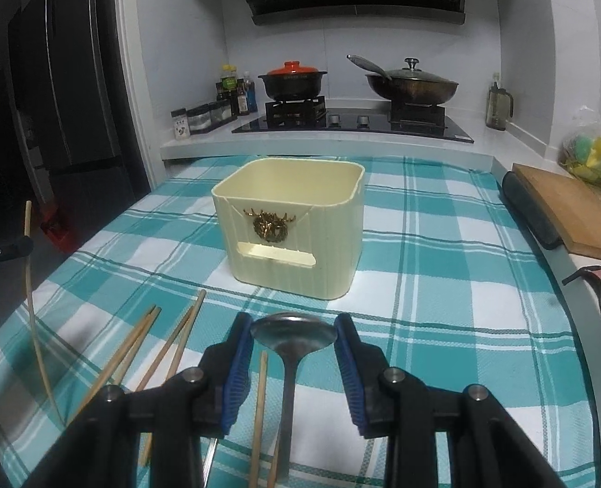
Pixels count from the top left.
Of the pair the spot at (416, 112) and the spot at (486, 267), the one farther out is the spot at (416, 112).
As the crow flies, the spot at (486, 267) to the spot at (119, 233) is 65 cm.
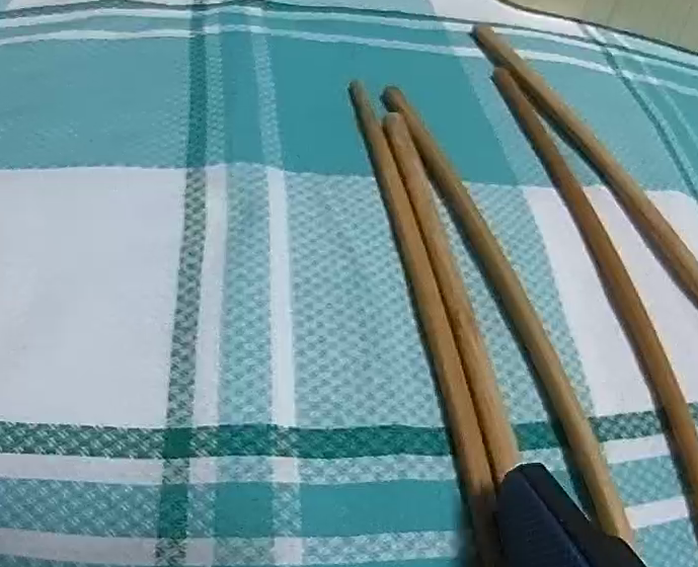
Of the pair the spot at (583, 442) and the spot at (203, 212), the one farther out is the spot at (203, 212).
As the crow flies, the spot at (583, 442) to the spot at (203, 212) is 11 cm.
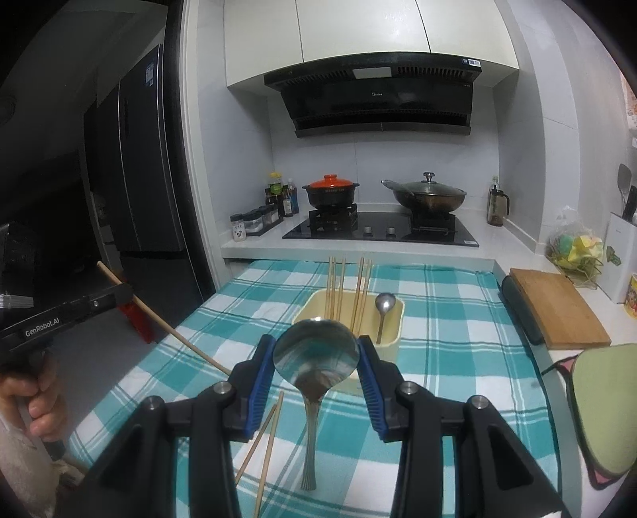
Of the pair the spot at (221, 255) and the spot at (387, 258), the one farther out is the spot at (221, 255).
As the crow flies, the spot at (370, 215) to the spot at (502, 378) is 95 cm.
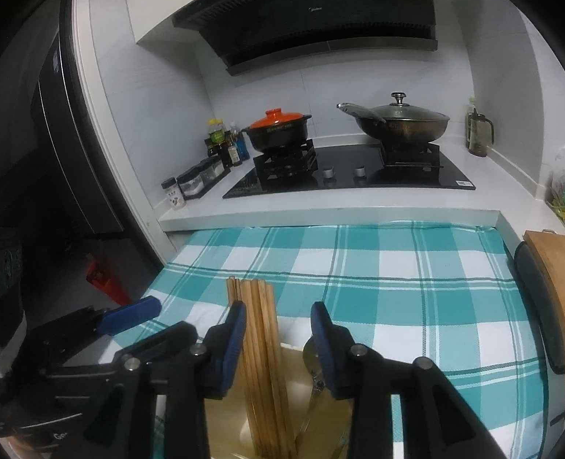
Of the pair the spot at (261, 409) and the spot at (246, 155), the one farther out is the spot at (246, 155).
As the crow flies, the spot at (452, 154) to the spot at (374, 307) is 70 cm.
